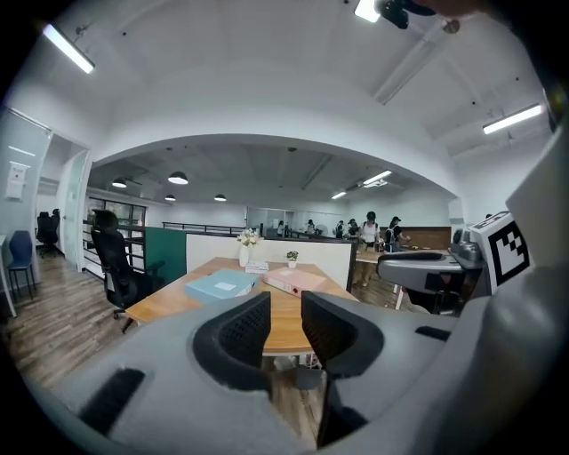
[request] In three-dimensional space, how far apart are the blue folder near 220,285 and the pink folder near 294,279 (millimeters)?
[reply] 391 mm
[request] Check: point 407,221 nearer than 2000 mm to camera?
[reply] no
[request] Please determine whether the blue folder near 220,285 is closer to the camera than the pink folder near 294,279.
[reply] yes
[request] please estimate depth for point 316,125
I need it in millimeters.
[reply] 1413 mm
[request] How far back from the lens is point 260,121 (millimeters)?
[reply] 1344 mm
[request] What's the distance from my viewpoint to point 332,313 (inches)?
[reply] 2.6 in
